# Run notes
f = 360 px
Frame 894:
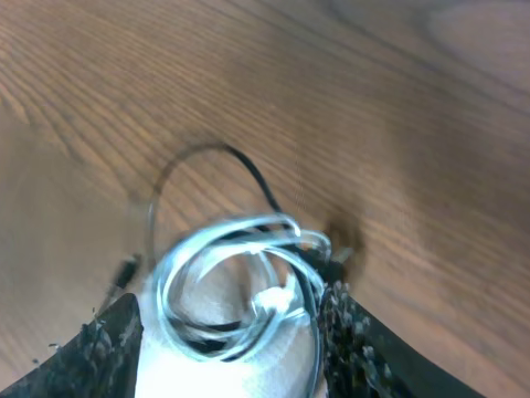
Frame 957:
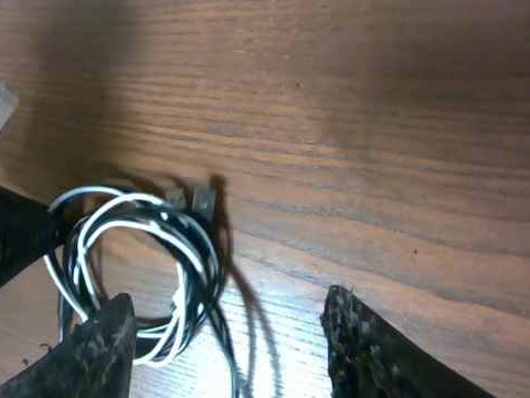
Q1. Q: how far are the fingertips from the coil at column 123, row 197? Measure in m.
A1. 0.150 m

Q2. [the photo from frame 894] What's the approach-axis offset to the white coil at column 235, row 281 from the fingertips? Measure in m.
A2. 0.148 m

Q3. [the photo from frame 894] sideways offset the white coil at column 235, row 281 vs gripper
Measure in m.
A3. 0.010 m to the right

